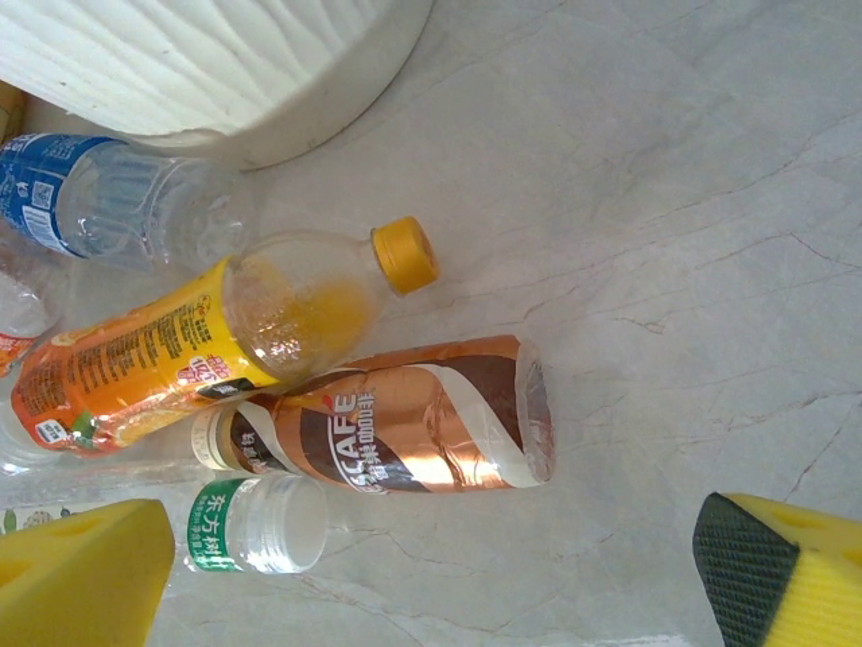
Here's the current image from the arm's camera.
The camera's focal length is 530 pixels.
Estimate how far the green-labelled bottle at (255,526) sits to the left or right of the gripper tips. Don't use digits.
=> seven centimetres to the left
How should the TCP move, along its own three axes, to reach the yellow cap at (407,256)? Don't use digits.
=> one centimetre to the left; zero centimetres up; thirteen centimetres forward
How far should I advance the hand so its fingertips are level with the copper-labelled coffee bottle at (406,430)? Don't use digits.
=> eight centimetres
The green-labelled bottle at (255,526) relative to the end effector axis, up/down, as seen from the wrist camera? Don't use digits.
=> ten centimetres down
